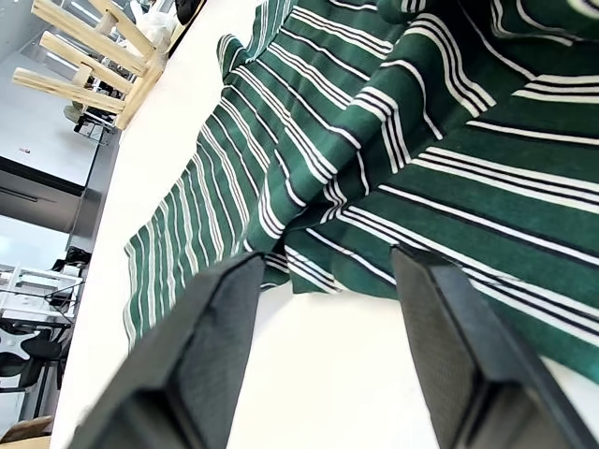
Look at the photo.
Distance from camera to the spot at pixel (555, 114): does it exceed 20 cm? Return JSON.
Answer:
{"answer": false}
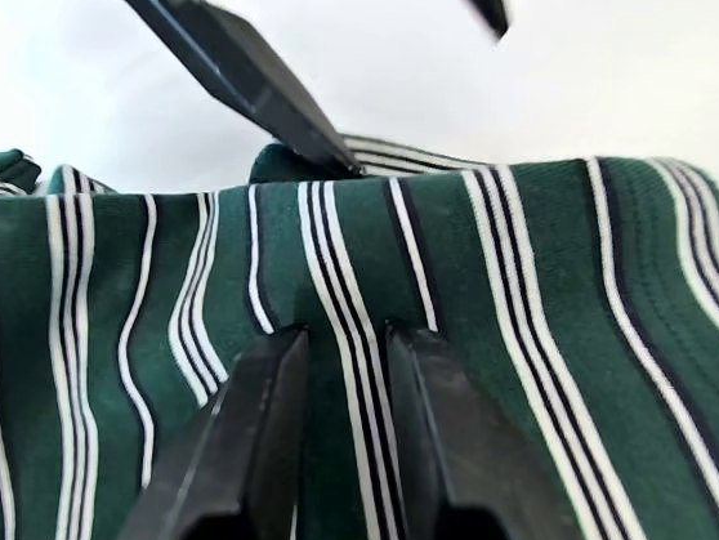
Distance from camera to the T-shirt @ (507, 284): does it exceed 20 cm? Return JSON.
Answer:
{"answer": false}
